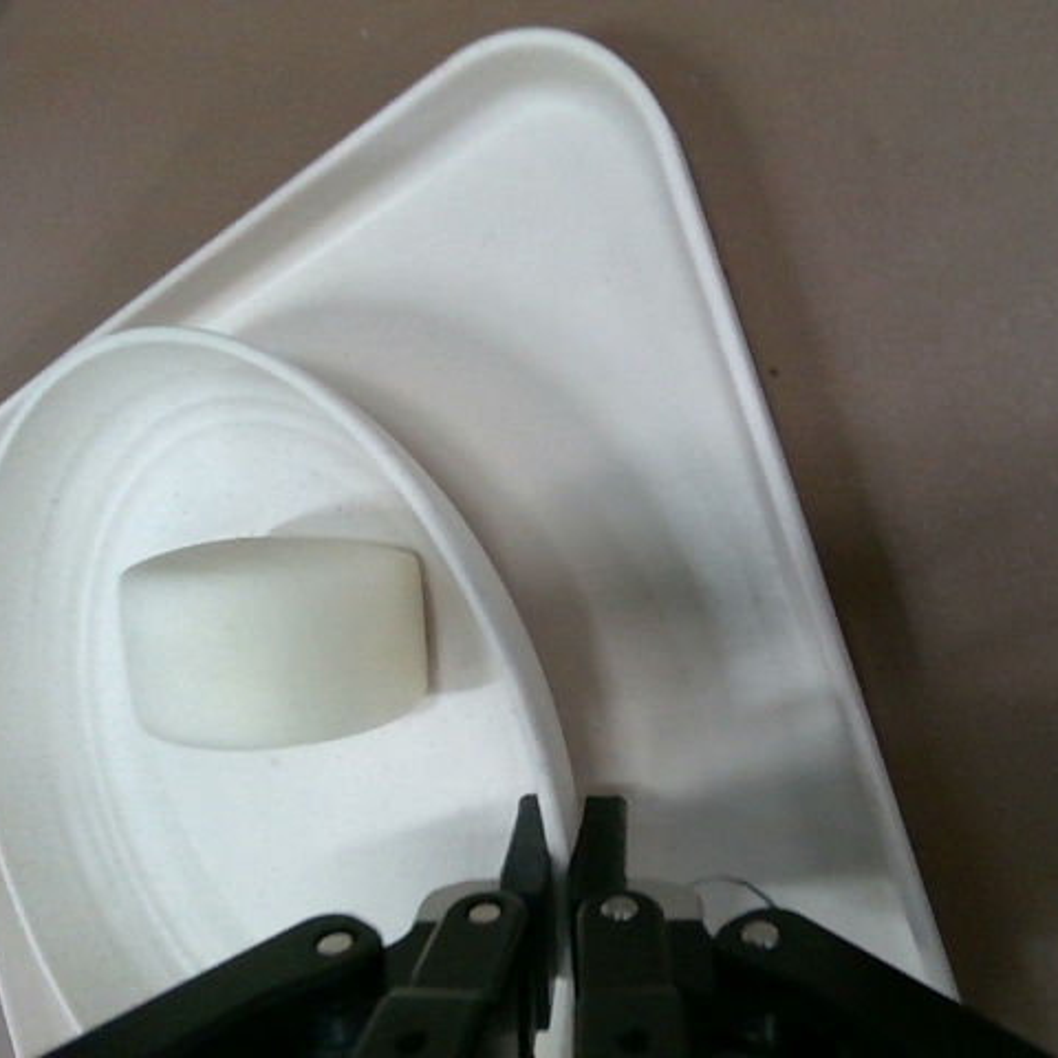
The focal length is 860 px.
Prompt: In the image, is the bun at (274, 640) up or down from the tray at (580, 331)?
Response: down

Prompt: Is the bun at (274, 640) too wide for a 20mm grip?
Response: yes

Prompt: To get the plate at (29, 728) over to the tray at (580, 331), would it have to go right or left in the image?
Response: right

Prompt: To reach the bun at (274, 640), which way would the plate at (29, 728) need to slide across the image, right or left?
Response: right

